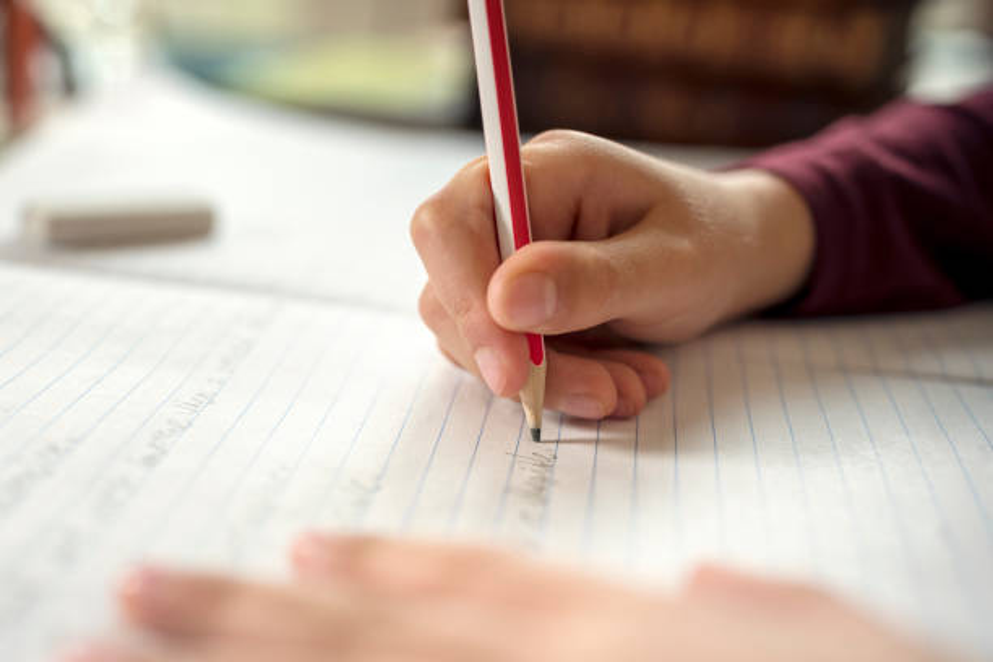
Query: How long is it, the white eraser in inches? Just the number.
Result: 2.0
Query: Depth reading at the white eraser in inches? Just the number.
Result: 14.0
